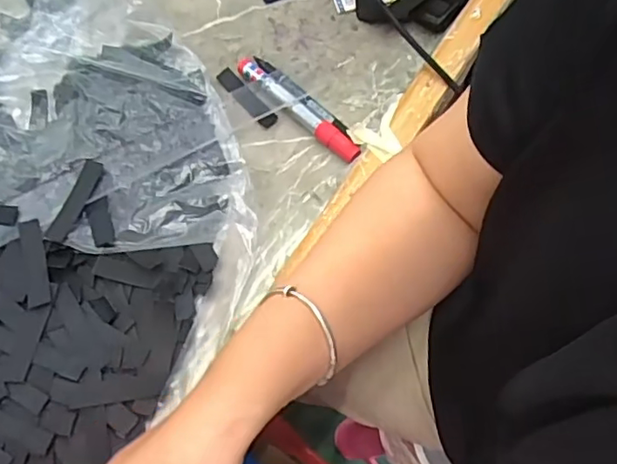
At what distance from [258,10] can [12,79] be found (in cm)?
22.3

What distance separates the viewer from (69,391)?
410 millimetres

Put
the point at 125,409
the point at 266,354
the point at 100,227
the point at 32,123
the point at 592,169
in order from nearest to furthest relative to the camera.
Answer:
1. the point at 592,169
2. the point at 266,354
3. the point at 125,409
4. the point at 100,227
5. the point at 32,123

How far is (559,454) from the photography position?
0.278 m

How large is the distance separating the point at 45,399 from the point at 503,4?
48.2cm

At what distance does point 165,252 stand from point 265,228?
7.9 cm

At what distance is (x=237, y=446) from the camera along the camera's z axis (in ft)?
0.990

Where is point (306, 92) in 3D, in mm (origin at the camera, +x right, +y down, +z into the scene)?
(-2, -118, 505)

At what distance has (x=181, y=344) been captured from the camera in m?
0.428

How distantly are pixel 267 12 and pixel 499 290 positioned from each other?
13.94 inches

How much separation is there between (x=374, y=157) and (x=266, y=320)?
184 millimetres

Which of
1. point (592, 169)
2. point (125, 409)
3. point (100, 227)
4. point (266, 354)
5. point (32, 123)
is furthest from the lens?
point (32, 123)

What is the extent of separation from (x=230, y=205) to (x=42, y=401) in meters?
0.189

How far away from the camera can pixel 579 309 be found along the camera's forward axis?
0.828 ft

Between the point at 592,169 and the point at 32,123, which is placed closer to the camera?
the point at 592,169

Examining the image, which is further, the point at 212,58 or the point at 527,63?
the point at 212,58

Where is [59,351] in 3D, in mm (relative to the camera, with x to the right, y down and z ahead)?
(-175, 84, 419)

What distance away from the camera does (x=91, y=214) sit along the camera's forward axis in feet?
1.507

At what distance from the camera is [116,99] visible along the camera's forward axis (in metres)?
0.503

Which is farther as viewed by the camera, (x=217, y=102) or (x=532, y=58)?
(x=217, y=102)

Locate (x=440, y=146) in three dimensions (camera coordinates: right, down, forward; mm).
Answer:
(82, -52, 368)

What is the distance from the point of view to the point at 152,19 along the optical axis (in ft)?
1.719

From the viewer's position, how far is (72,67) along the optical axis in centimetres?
50.5
